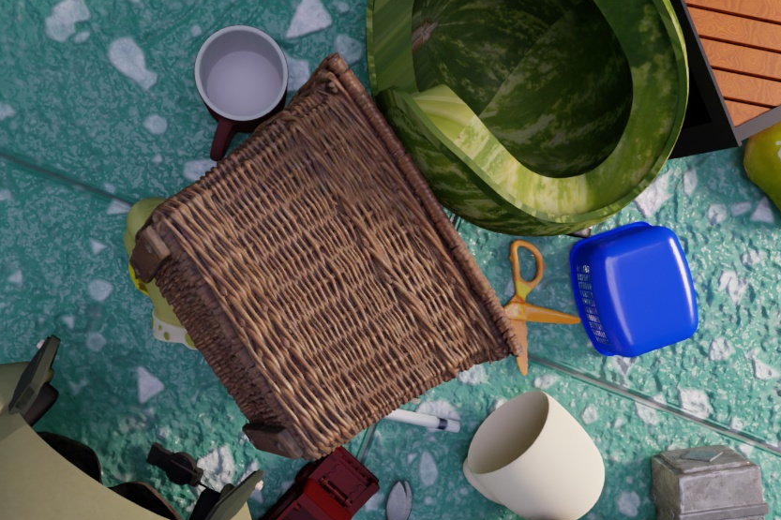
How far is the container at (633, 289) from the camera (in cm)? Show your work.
Edges: (613, 228), (653, 349)
Physical span: about 11.5 cm
Span in pixels = sqrt((653 - 613)^2 + (349 - 228)^2) = 127 px
Focal length: about 860 px
Distance = focal length * physical span / span in pixels = 860 * 11.5 / 127 = 77.9 cm
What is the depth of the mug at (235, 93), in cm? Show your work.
Edges: (220, 29), (220, 160)
Physical span: about 10.8 cm
Span in pixels = 160 - 29 = 131 px
Distance = focal length * physical span / span in pixels = 860 * 10.8 / 131 = 70.9 cm
